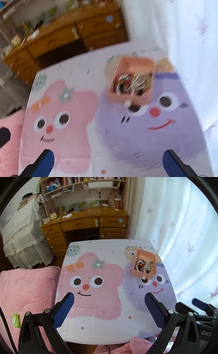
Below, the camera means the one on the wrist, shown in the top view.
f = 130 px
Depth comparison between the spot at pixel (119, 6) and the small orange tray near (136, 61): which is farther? spot at pixel (119, 6)
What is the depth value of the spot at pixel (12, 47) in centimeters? 103.5
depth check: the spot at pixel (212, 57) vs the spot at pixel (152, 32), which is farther spot at pixel (152, 32)
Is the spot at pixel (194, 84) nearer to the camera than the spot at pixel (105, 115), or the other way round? spot at pixel (194, 84)
